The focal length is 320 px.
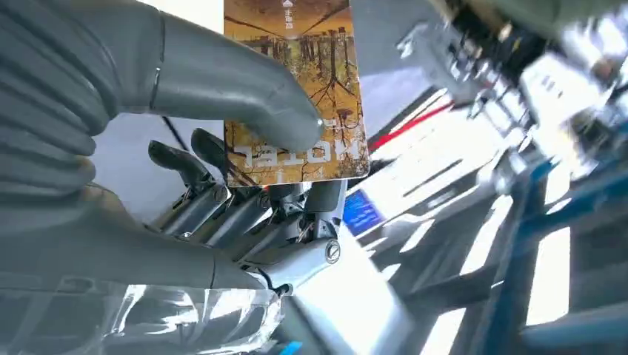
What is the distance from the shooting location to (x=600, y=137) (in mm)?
1886

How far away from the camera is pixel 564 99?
1864 millimetres

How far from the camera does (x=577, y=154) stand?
1948 millimetres

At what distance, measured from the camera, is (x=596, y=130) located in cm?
188.7

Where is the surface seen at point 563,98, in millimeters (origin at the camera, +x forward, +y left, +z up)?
(1867, -1468, 482)

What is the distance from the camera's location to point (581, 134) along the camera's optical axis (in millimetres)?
1917

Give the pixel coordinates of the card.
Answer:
(332, 65)

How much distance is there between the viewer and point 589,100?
1.805m

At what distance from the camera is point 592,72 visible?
1.820 meters

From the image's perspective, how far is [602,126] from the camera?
1.871 meters
